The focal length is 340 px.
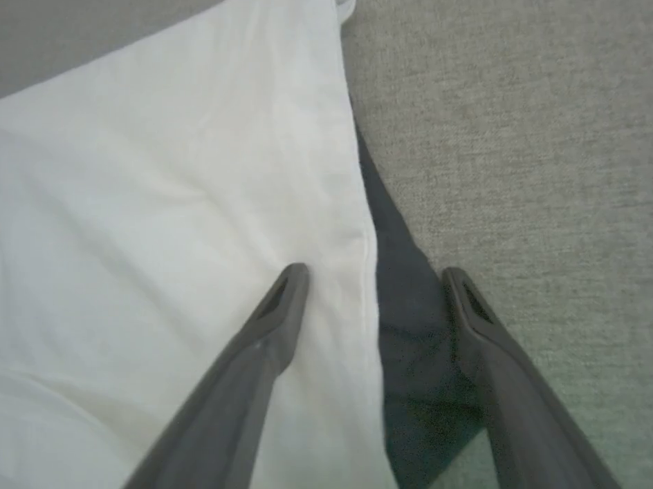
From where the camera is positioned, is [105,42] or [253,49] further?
[105,42]

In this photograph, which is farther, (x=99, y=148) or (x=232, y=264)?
(x=99, y=148)

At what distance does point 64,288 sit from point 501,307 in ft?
0.549

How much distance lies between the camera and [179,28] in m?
0.155

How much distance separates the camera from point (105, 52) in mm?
175

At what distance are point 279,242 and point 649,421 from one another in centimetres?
11.9

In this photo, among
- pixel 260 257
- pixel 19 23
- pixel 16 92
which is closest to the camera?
pixel 260 257

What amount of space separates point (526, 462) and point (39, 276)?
0.608 ft

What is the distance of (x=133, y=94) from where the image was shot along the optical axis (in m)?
0.157

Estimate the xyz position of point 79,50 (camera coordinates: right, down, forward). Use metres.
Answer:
(-0.130, -0.102, 0.186)

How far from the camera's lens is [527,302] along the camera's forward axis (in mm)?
94

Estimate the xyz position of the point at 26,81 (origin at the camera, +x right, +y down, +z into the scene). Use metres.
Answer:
(-0.166, -0.091, 0.198)

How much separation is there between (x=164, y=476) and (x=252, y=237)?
0.266 feet

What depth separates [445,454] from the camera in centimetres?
9.2

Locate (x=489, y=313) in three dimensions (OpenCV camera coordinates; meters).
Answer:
(0.042, 0.018, 0.083)

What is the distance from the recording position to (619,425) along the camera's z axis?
0.081 meters

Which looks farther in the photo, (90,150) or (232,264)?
(90,150)

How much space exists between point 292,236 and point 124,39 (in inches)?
5.58

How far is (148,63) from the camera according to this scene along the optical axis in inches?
6.18

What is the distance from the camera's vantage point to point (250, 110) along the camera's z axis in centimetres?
13.1

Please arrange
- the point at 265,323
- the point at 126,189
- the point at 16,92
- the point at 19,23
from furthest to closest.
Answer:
1. the point at 19,23
2. the point at 16,92
3. the point at 126,189
4. the point at 265,323

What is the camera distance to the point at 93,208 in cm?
15.0
